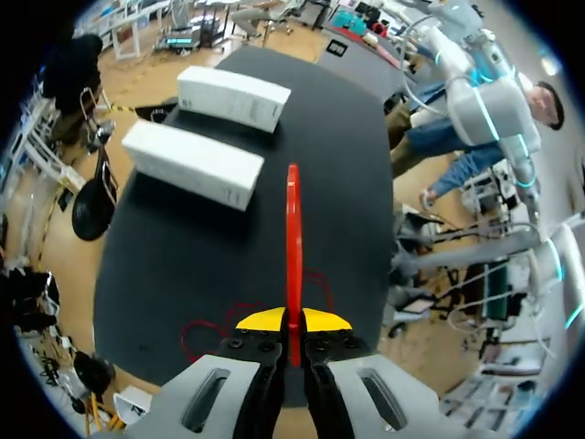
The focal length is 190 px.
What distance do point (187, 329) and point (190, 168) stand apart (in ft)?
0.94

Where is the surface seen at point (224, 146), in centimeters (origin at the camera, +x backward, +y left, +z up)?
(-28.1, 11.8, 12.9)

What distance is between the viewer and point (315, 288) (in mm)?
390

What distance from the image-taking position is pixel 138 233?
0.954 ft

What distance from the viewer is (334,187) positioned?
470 millimetres

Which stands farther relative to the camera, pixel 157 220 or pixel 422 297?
pixel 422 297

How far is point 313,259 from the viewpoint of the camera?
0.40m

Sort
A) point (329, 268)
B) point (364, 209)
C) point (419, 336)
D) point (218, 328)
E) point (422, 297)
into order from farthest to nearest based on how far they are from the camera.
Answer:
1. point (419, 336)
2. point (422, 297)
3. point (364, 209)
4. point (329, 268)
5. point (218, 328)

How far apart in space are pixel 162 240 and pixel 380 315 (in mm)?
531

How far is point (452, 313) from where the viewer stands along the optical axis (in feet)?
4.33

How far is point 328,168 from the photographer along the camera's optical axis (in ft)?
1.57

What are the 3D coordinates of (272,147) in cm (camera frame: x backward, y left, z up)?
(-44.0, 5.8, 19.0)

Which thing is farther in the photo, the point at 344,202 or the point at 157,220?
the point at 344,202

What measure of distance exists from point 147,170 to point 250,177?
9.62 inches

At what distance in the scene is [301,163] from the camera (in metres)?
0.46

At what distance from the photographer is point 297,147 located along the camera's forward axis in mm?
464

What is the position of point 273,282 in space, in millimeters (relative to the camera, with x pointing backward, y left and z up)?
(-365, 45, -109)

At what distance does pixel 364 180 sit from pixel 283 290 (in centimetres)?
36.5

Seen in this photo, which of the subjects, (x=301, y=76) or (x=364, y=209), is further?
(x=301, y=76)

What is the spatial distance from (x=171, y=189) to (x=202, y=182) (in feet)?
0.35

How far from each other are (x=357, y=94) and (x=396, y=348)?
1.82 m

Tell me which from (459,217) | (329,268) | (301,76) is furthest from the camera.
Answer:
(459,217)

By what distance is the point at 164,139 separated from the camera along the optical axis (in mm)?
247
